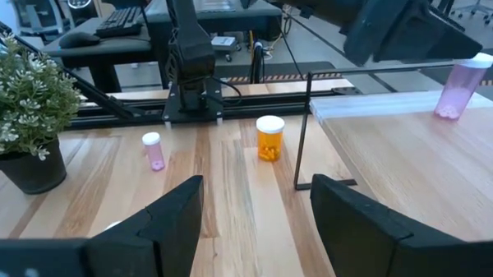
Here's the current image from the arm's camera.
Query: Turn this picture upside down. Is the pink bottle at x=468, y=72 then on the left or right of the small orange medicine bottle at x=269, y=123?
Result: Left.
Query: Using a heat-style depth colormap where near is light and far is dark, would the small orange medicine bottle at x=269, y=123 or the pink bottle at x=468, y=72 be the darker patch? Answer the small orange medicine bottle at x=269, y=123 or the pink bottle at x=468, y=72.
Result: The small orange medicine bottle.
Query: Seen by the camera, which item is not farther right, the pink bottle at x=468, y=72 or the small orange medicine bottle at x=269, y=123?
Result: The small orange medicine bottle.
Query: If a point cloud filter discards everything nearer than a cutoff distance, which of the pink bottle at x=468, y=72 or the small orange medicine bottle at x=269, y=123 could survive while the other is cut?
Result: The small orange medicine bottle.
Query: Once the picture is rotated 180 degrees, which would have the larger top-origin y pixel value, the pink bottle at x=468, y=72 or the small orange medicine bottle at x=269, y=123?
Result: The pink bottle.
